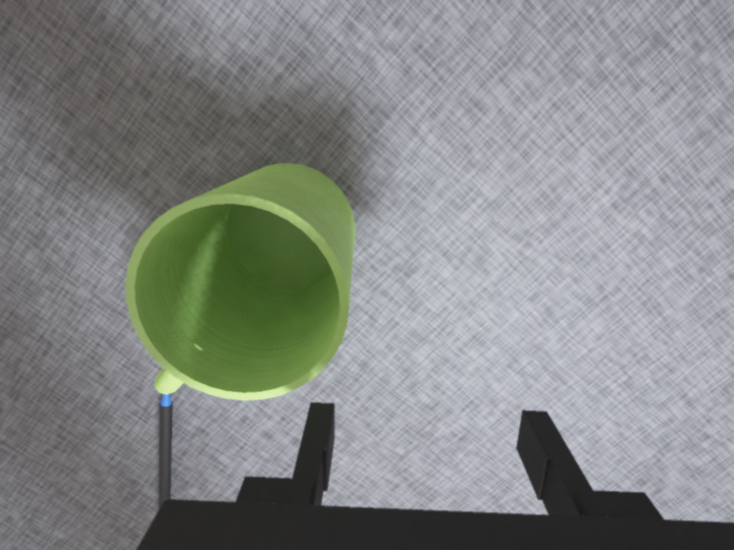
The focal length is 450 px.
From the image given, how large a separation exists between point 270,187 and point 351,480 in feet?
0.766

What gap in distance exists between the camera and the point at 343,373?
0.286m

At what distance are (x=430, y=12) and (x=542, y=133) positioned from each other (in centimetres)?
8.5

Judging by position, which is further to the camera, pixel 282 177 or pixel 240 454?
pixel 240 454

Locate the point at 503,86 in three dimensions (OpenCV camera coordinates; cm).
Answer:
(7.0, -9.8, 23.3)

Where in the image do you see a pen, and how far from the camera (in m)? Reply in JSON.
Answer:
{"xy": [165, 448], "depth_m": 0.295}

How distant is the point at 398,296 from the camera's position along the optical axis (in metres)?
0.270

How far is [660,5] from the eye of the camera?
0.726 ft

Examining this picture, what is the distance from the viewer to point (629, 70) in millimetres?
231

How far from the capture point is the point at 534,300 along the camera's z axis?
271 millimetres

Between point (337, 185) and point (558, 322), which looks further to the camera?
point (558, 322)

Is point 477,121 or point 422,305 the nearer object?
point 477,121

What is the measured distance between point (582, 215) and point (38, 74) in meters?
0.299

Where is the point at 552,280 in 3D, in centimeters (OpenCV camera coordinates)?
(11.0, 0.3, 26.7)

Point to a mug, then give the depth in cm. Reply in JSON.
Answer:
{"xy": [246, 284], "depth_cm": 24.5}

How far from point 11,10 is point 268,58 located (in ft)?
0.413

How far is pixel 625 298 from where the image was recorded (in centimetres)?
27.1

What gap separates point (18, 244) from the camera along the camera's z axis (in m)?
0.258

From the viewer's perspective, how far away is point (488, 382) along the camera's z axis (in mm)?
289
